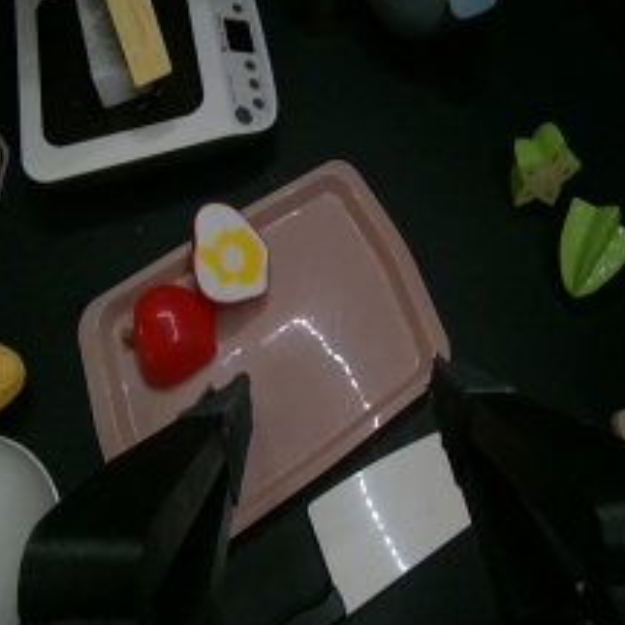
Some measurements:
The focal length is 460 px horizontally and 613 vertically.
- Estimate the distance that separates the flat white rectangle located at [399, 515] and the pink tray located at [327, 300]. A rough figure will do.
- 12 cm
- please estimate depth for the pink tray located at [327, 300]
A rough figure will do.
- 34 cm
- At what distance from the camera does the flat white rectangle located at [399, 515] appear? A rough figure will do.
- 29 cm
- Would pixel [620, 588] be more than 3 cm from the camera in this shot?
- yes
